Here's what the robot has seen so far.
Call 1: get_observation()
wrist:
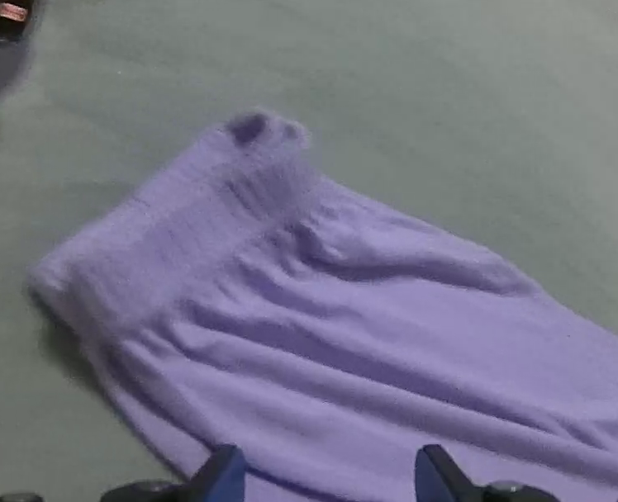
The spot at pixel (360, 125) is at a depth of 28.2cm.
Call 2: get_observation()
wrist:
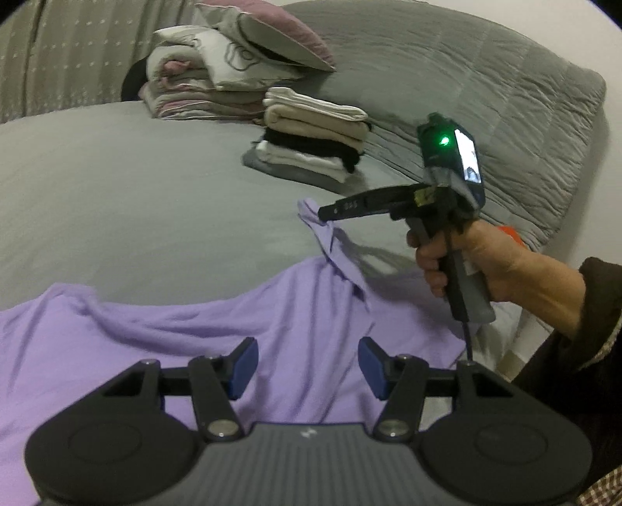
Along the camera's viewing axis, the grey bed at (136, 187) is 34.2cm out.
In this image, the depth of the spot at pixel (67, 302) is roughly 16.1cm.
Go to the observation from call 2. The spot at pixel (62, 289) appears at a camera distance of 16.7cm.
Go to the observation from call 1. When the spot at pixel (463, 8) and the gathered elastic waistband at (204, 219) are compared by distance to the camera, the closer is the gathered elastic waistband at (204, 219).
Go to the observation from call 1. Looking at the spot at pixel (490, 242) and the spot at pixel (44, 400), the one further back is the spot at pixel (490, 242).
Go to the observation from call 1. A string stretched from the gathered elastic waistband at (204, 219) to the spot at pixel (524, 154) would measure 23.2cm.
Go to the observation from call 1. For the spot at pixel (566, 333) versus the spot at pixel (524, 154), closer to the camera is the spot at pixel (566, 333).
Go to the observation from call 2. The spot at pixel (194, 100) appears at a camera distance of 82.3cm.
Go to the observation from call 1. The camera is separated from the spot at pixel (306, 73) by 28.6cm.
